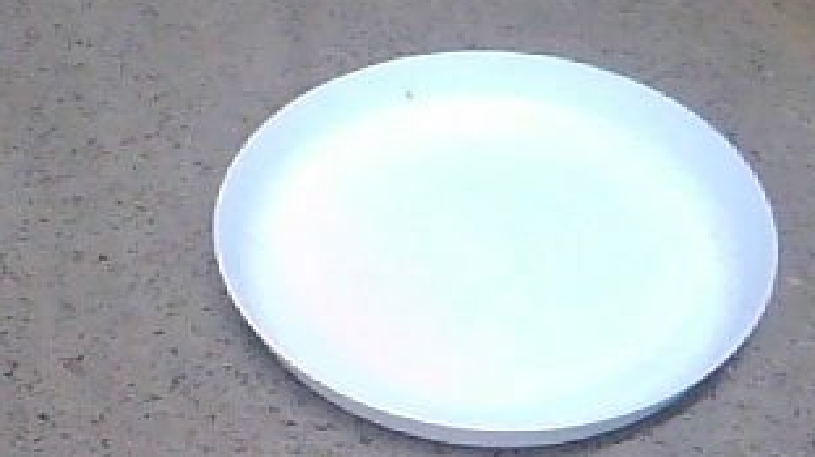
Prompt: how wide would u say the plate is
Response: around 7.1 inches

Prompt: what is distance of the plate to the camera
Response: around 17.1 inches

